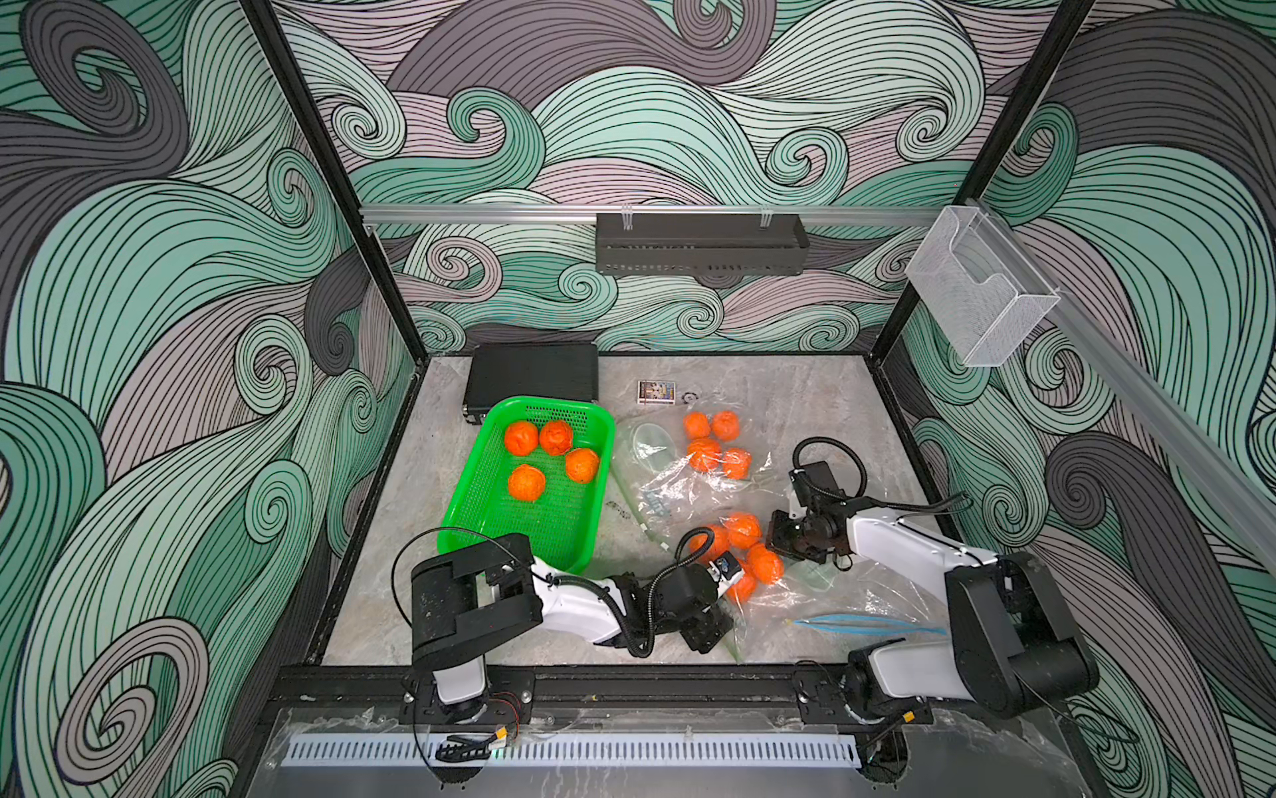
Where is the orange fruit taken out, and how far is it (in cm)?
(521, 437), 98.7 cm
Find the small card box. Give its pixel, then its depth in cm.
(650, 392), 113.5 cm
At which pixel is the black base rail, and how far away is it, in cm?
(509, 691), 74.2 cm
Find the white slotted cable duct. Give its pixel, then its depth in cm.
(524, 751), 70.9 cm
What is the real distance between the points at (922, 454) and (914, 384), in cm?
16.5
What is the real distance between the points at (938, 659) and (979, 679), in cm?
8.3
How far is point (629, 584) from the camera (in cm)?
65.9
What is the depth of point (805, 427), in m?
1.09
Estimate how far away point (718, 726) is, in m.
0.73
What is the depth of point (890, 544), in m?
0.57
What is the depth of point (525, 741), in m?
0.71
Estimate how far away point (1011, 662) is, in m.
0.43
